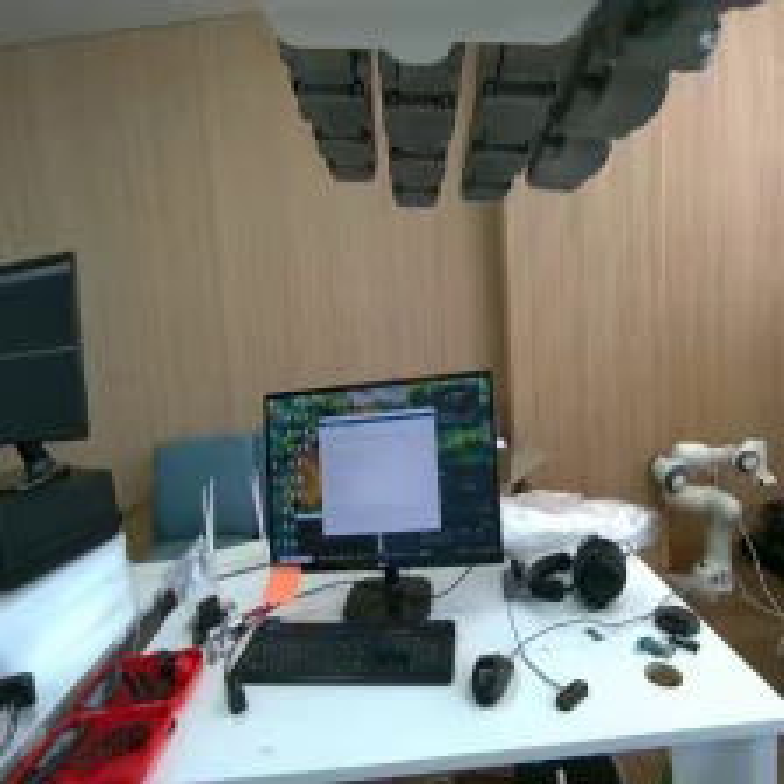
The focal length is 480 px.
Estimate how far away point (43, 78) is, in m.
2.73
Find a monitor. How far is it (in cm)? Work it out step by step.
Position in the image: (383, 481)
Opposite edges: (266, 503), (493, 491)
Span in pixels = sqrt((493 - 266)**2 + (503 - 491)**2) = 227 px
Real span ~ 53.3 cm
Distance = focal length * real span / span in pixels = 480 * 53.3 / 227 = 112.7 cm
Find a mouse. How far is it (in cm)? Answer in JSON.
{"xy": [491, 677], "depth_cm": 82.3}
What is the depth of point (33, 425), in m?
1.12
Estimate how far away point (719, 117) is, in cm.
253.5
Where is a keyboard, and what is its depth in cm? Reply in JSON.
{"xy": [348, 652], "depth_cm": 96.0}
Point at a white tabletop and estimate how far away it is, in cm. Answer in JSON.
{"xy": [393, 719], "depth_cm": 80.7}
